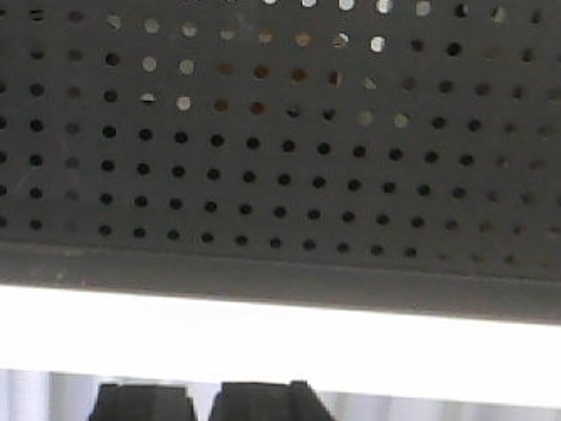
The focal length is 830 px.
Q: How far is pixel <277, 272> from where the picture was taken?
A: 0.394 meters
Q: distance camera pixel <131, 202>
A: 0.373 meters
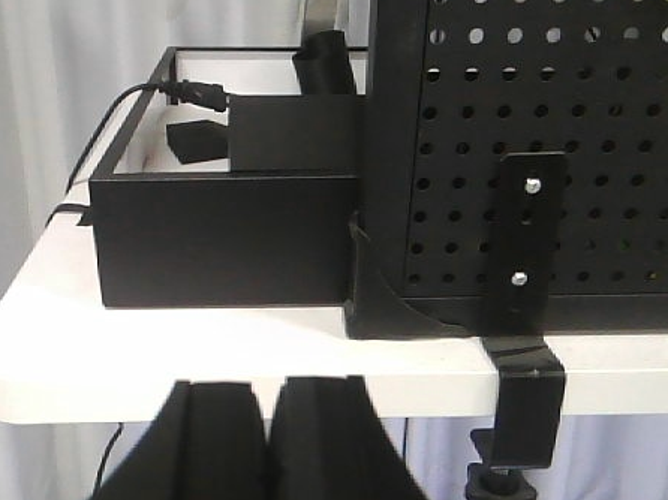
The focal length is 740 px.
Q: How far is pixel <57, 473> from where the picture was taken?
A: 1.298 meters
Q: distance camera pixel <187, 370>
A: 0.343 meters
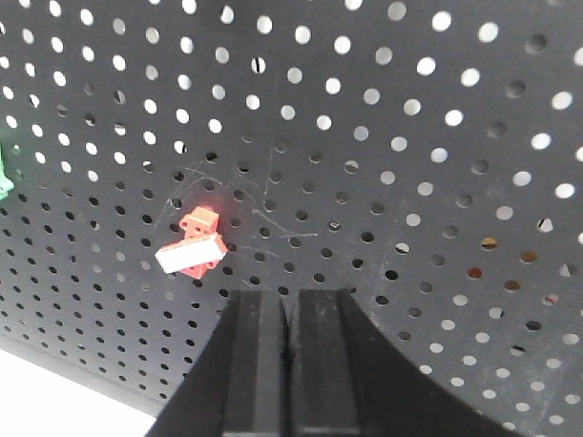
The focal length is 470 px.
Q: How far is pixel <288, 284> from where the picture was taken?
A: 0.249 meters
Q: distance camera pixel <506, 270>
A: 0.208 meters
